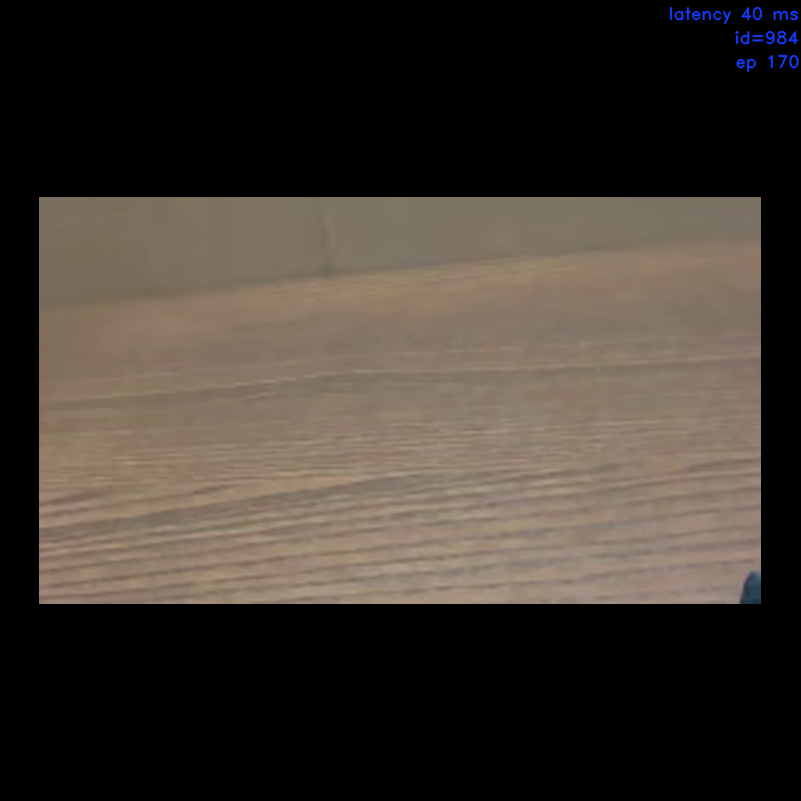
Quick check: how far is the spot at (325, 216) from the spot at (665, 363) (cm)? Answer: roughly 27.2 centimetres
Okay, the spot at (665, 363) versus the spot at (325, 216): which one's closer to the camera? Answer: the spot at (665, 363)
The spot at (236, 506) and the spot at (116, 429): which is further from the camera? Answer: the spot at (116, 429)
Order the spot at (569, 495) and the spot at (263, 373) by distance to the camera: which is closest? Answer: the spot at (569, 495)
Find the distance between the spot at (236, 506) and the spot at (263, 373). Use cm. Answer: roughly 12.6 centimetres
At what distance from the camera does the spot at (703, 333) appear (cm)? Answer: roughly 49.9 centimetres
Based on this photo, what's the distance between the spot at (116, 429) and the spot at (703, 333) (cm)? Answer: roughly 35.4 centimetres
